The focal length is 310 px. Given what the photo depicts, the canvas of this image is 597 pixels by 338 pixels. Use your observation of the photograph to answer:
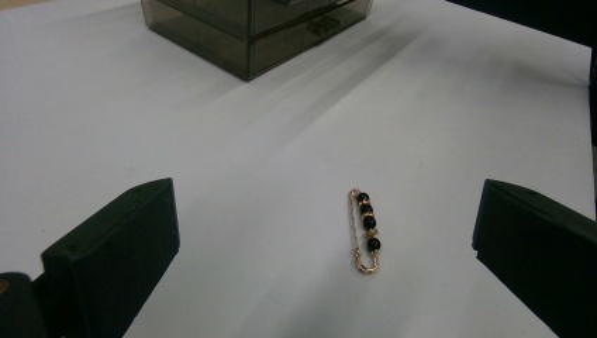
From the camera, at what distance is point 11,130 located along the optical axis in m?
0.19

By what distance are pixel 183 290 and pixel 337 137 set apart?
14.5 cm

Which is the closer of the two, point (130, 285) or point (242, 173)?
point (130, 285)

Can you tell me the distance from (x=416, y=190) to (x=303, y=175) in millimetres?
77

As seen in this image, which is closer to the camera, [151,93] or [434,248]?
[434,248]

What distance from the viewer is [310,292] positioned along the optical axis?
150 mm

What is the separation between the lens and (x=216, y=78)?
25.8 cm

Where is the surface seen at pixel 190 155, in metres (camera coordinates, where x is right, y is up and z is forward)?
(-0.070, 0.009, 0.197)

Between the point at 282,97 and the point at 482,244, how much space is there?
19.5 centimetres

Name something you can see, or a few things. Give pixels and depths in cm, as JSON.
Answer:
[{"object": "beaded pin", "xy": [366, 231], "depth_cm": 17.7}]

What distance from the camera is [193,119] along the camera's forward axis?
0.22 m

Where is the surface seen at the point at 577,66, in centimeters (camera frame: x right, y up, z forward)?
(36.1, 13.2, 39.2)

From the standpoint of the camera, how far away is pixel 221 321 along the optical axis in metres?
0.14

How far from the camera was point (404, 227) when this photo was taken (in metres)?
0.18

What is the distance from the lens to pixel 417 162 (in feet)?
0.74

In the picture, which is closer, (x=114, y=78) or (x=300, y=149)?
(x=300, y=149)

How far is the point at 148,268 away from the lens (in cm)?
7.1

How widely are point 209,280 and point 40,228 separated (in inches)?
3.50
